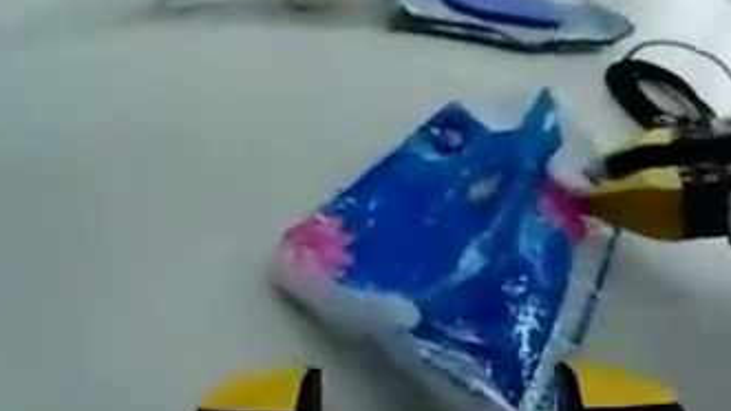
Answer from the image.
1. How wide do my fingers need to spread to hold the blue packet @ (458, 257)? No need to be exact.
about 11 centimeters
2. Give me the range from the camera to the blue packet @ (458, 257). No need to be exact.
about 16 centimeters
